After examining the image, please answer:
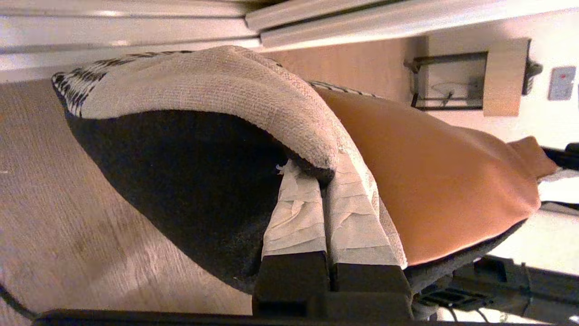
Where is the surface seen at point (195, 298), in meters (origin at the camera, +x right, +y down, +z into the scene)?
(-0.201, 0.277, 0.617)

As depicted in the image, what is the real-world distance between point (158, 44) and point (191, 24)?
85 mm

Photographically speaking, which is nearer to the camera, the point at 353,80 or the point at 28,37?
the point at 28,37

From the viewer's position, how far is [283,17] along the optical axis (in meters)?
0.54

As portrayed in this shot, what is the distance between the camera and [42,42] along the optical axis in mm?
348

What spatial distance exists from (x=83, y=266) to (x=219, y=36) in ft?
1.48

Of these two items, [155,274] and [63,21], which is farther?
[155,274]

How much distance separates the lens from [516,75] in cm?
138.8

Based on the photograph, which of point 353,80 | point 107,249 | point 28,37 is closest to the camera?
point 28,37

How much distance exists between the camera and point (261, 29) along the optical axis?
591 millimetres

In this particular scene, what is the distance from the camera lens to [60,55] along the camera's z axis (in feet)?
1.19

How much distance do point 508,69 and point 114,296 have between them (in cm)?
174.9

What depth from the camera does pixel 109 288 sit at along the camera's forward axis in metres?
0.47

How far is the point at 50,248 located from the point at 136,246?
12.3cm

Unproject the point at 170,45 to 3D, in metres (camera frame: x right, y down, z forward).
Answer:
(-0.196, -0.198, 0.479)

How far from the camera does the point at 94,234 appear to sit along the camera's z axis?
45.3 cm

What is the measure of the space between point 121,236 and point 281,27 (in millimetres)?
468

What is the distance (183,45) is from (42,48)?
204 mm

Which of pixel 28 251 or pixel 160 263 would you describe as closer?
pixel 28 251

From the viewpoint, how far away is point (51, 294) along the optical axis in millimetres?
411

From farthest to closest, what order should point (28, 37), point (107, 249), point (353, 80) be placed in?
point (353, 80)
point (107, 249)
point (28, 37)

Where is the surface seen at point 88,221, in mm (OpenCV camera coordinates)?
(-308, 83, 446)

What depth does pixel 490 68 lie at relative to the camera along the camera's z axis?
1.42 meters
